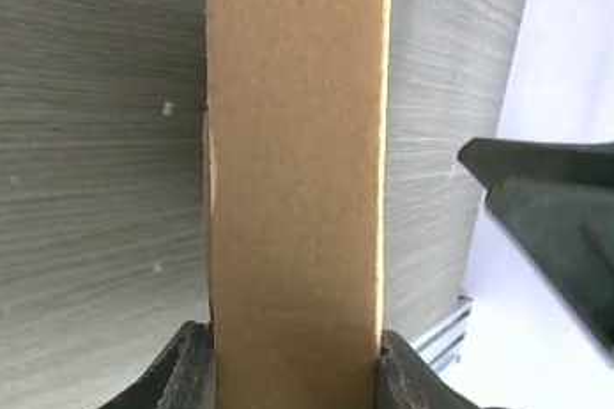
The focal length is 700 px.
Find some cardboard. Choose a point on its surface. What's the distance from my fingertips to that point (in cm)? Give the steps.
Where the fingertips would meet: at (293, 338), depth: about 14.9 cm
Cardboard: at (294, 181), depth: about 12.0 cm
Ahead = object depth - fingertip depth = 12.0 - 14.9 = -2.9 cm
Right of the fingertips: about 0.1 cm
Down from the fingertips: about -3.1 cm
Distance = sqrt(ahead^2 + right^2 + down^2) = sqrt((-2.9)^2 + 0.1^2 + (-3.1)^2) = 4.2 cm
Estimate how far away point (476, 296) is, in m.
0.790
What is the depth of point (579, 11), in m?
0.683
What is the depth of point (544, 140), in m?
0.714
